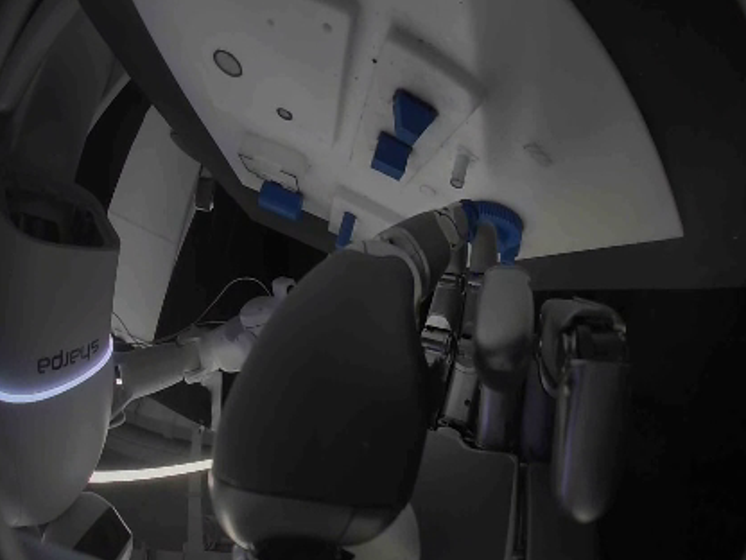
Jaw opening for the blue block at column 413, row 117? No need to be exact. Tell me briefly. Probably around 2 cm.
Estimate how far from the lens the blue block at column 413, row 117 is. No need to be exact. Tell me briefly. 11 cm from the camera.
